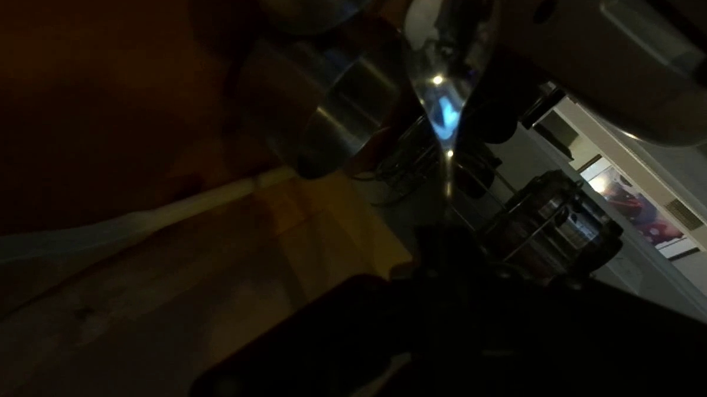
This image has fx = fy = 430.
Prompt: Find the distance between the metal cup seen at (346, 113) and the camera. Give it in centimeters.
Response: 24.4 cm.

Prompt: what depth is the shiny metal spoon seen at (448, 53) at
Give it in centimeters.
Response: Maybe 13.9 cm.

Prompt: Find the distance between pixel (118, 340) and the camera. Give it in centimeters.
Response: Depth: 24.5 cm.

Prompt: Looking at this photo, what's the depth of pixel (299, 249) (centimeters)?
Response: 33.2 cm from the camera.

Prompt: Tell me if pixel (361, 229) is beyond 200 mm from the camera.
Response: Yes.

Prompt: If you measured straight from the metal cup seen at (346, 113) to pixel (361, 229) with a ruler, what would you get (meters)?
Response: 0.143 m

